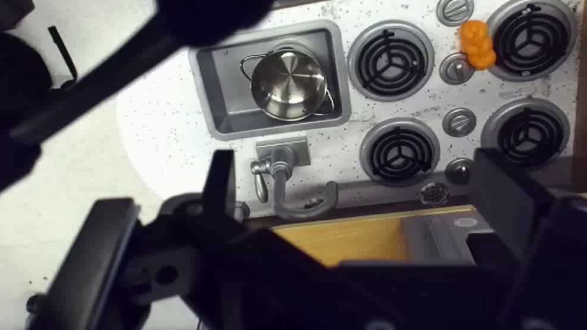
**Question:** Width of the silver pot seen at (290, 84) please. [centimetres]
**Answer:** 13.2 centimetres.

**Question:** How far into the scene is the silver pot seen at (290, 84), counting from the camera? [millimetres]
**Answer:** 746 millimetres.

